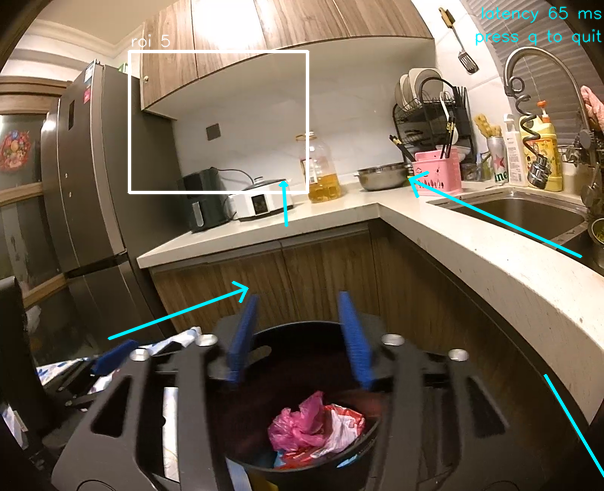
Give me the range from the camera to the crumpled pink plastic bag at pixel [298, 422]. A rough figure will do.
about 303 millimeters
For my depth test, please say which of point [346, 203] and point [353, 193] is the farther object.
point [353, 193]
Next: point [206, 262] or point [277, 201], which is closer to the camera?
point [206, 262]
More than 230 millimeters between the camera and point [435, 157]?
yes
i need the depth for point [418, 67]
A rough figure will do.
about 913 millimeters
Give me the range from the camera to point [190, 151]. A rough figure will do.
about 1241 millimeters
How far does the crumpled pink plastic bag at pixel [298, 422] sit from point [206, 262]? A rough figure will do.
about 651 millimeters
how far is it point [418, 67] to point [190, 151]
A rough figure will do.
about 1474 millimeters
